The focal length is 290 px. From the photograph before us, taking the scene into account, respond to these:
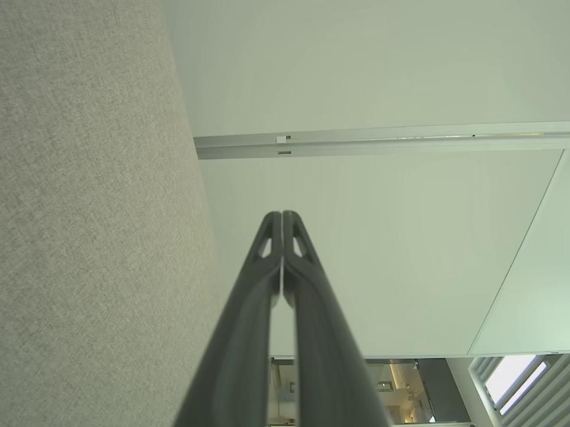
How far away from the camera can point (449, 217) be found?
2.707 ft

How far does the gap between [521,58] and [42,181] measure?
83.9 cm

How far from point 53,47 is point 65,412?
0.758 ft

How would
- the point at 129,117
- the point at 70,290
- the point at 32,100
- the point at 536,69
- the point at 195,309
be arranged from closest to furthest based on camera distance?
the point at 32,100
the point at 70,290
the point at 129,117
the point at 195,309
the point at 536,69

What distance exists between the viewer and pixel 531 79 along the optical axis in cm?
61.9

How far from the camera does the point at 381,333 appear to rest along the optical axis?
110.7 cm

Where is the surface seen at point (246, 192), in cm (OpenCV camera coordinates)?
(-11.4, -6.3, 84.3)

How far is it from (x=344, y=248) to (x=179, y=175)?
26.64 inches

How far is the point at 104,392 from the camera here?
21.2 centimetres

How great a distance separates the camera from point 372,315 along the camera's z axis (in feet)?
3.491

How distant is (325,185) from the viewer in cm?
80.9

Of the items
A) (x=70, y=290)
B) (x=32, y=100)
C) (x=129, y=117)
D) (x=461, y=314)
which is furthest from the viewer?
(x=461, y=314)

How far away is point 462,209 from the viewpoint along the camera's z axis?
0.806 metres

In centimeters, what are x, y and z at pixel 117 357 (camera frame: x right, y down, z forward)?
(-13.4, 11.7, 22.6)

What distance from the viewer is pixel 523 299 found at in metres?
0.966

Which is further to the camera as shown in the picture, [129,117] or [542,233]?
[542,233]

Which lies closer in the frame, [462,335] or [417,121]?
[417,121]

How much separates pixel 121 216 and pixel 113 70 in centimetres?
11.7

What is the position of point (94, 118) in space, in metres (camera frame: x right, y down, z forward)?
(-0.137, -0.068, 0.196)

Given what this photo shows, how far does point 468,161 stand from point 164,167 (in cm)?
73.2

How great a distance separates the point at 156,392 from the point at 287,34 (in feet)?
2.190

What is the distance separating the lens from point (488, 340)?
1.088m

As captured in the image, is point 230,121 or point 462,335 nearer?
point 230,121
